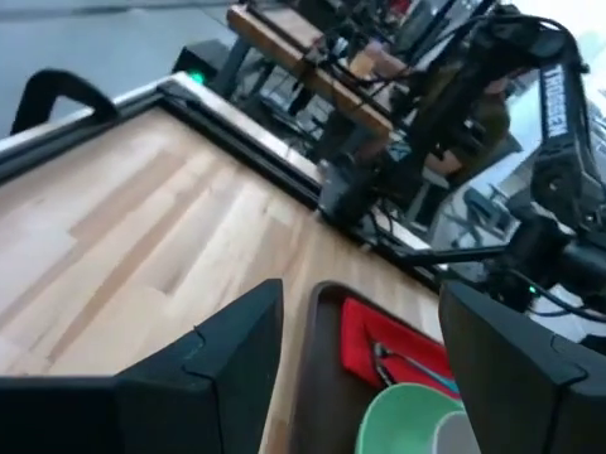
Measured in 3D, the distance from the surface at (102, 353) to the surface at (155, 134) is 37 cm.
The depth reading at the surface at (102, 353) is 33 cm.
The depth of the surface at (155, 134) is 61 cm.
